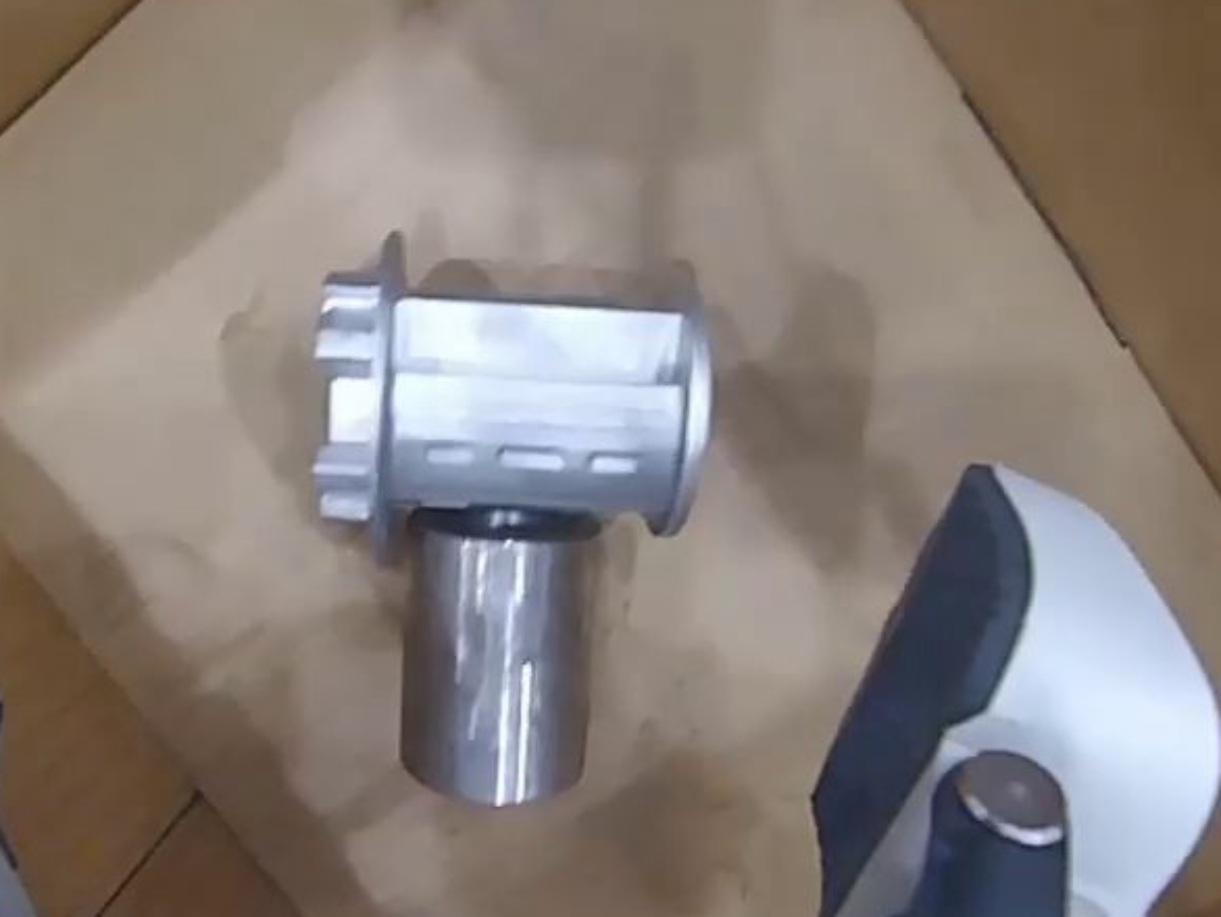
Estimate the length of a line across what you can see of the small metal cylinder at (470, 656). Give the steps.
Physical size ≈ 3.4 cm
Edges: (405, 654), (589, 662)
Apparent size = √((589 - 405)² + (662 - 654)²) = 184 px
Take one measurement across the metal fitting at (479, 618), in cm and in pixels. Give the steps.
Physical size ≈ 9.1 cm
Edges: (455, 795), (523, 302)
Apparent size = √((523 - 455)² + (795 - 302)²) = 498 px
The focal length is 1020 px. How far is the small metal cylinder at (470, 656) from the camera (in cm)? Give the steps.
Distance from the camera = focal length × physical size / apparent size = 1020 × 3.4 / 184 = 18.8 cm
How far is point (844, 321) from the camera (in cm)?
20.0
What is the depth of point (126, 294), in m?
0.215
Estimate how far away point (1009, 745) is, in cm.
7.6
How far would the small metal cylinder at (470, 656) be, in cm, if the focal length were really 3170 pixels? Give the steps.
Distance from the camera = focal length × physical size / apparent size = 3170 × 3.4 / 184 = 58.6 cm
